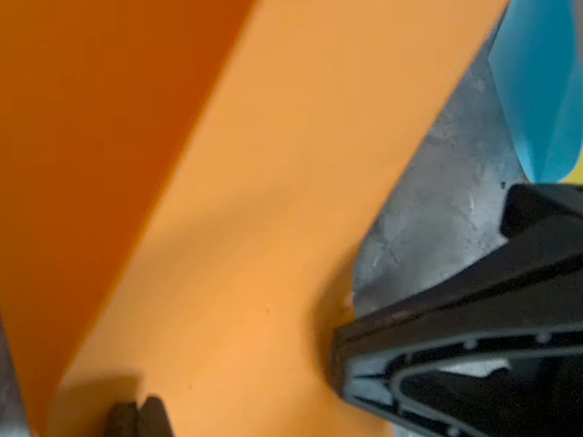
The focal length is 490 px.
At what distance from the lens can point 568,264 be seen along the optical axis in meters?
0.159

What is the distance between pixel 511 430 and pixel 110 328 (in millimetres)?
123

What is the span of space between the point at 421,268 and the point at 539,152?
121mm

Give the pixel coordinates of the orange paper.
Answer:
[246,76]

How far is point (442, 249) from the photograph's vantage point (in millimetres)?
226

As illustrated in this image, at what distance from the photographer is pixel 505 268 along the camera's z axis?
0.160 meters

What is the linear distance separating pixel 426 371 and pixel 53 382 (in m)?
0.112

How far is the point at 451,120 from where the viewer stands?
213 millimetres

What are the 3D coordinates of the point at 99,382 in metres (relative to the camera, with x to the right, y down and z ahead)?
(-0.031, 0.025, 0.078)

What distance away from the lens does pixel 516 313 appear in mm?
148

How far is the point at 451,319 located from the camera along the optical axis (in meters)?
0.149

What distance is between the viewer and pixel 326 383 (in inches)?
6.21

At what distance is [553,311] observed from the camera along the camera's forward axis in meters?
0.147

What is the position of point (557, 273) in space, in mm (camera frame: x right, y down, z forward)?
(66, 12, 159)
